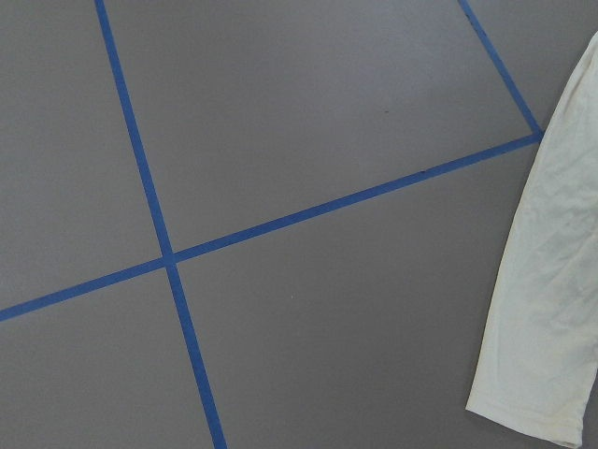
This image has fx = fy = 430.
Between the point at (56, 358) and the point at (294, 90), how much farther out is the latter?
85 mm

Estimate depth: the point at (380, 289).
407 mm

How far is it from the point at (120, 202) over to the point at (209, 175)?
91 mm

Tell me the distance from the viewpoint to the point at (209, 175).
438 mm

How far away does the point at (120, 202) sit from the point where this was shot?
428 mm

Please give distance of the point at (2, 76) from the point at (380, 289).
459 mm

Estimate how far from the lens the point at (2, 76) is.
467 mm

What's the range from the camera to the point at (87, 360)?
384 mm

